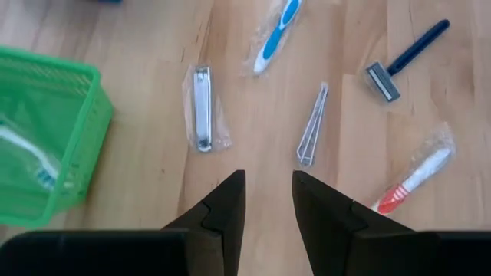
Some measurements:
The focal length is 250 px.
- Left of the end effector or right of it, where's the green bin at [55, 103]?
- left
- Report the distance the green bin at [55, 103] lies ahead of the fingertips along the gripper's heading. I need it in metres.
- 0.123 metres
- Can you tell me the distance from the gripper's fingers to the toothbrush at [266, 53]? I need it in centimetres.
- 16.6 centimetres
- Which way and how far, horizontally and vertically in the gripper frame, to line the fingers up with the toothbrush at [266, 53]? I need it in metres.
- 0.008 metres right and 0.053 metres up
